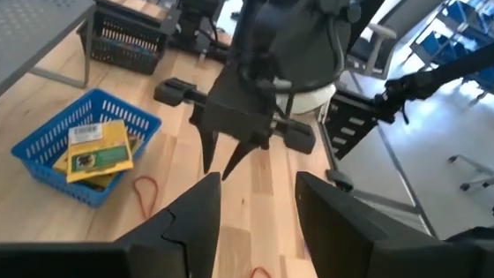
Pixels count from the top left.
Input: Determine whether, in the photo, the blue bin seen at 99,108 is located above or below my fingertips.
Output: above
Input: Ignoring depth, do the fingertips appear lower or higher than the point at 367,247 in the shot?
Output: higher
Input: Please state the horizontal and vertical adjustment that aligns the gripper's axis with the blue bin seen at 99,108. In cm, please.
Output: 21.6 centimetres left; 5.5 centimetres down
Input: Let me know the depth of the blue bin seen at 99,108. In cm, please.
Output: ~42.8 centimetres
